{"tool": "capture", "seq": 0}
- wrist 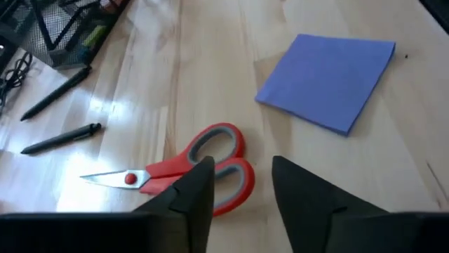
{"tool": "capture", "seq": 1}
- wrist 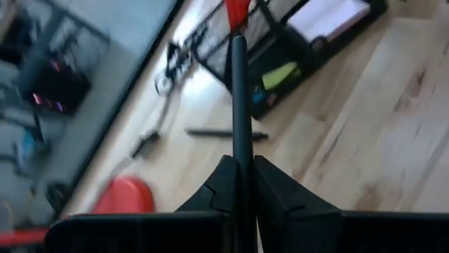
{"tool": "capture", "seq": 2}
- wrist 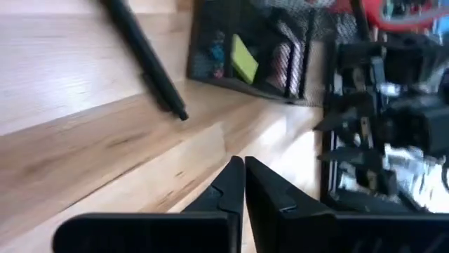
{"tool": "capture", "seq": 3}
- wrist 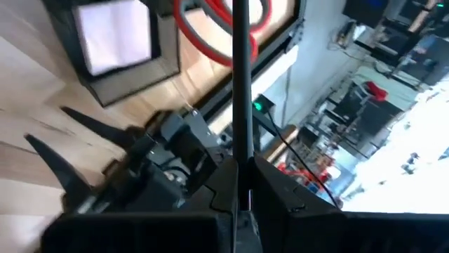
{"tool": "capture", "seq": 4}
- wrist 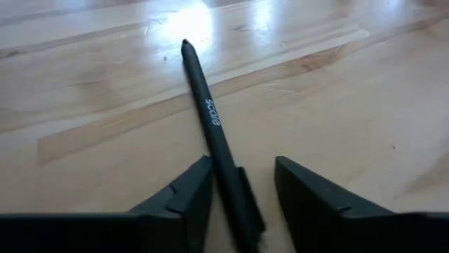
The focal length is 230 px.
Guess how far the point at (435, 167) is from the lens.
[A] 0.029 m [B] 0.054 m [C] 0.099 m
[C] 0.099 m
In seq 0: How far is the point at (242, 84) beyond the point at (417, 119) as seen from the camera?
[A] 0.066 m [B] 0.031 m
[A] 0.066 m
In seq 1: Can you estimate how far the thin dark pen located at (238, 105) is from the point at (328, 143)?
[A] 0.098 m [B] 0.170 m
[B] 0.170 m
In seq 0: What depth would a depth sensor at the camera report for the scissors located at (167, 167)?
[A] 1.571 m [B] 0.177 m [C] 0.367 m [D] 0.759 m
[B] 0.177 m
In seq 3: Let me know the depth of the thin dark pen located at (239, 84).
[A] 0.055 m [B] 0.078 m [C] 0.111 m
[C] 0.111 m
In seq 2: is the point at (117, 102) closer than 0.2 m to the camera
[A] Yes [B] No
[A] Yes
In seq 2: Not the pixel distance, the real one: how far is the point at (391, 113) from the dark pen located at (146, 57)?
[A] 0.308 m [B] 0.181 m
[A] 0.308 m
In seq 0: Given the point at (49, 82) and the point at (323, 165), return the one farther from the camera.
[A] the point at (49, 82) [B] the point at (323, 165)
[A] the point at (49, 82)
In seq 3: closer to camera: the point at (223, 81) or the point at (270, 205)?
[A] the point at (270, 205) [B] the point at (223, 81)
[A] the point at (270, 205)
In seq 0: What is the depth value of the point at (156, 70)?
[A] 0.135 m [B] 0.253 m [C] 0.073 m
[B] 0.253 m
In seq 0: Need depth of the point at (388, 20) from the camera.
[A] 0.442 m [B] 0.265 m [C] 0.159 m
[C] 0.159 m
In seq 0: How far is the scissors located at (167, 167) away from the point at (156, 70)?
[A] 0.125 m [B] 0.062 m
[A] 0.125 m
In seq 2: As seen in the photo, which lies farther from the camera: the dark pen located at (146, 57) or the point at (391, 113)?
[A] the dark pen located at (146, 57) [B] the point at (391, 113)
[B] the point at (391, 113)
